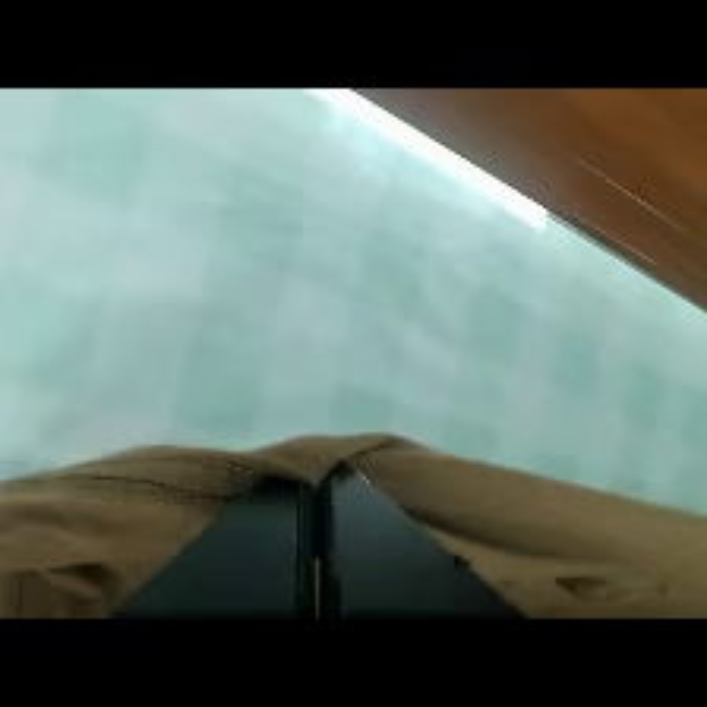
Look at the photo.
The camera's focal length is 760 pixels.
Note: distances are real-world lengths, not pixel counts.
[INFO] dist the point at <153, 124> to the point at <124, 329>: 9 centimeters
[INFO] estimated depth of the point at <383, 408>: 39 centimeters
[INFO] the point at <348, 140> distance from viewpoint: 38 centimeters
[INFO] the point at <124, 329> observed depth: 32 centimeters
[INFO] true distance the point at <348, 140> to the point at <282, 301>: 9 centimeters
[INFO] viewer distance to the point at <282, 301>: 36 centimeters
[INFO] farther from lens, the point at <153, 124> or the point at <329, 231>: the point at <329, 231>
